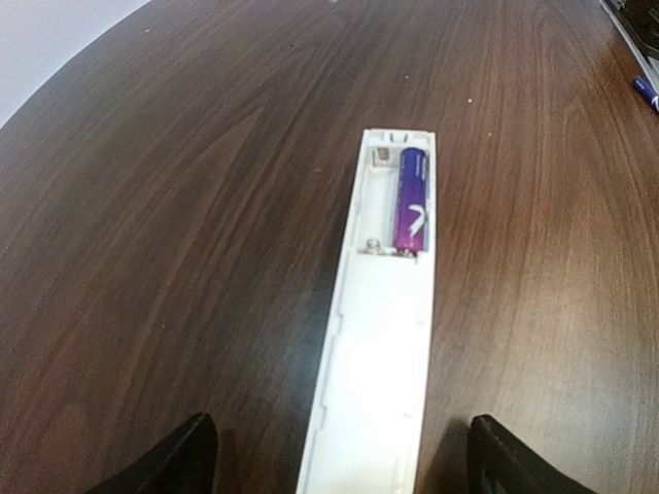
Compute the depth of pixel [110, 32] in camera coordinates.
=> about 37.6 cm
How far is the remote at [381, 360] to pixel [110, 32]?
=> about 59.3 cm
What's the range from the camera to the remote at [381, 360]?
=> about 8.9 cm
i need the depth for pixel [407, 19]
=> about 24.0 cm
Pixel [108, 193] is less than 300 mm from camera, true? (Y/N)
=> Y
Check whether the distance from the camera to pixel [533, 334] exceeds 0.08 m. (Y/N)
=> Y
